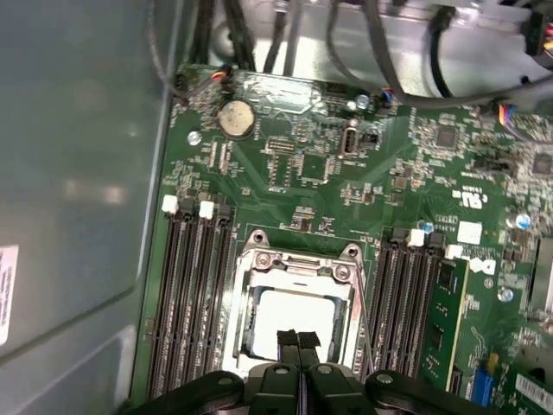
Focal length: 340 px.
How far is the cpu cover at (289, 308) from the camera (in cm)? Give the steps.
True size ≈ 7.7 cm
Edges: (231, 300), (362, 318)
Size in pixels = sqrt((362 - 231)^2 + (318 - 300)^2) = 132 px
Distance = focal length * true size / size in pixels = 340 * 7.7 / 132 = 19.8 cm
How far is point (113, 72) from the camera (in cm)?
14.1
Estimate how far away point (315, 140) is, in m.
0.201
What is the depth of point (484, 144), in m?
0.198
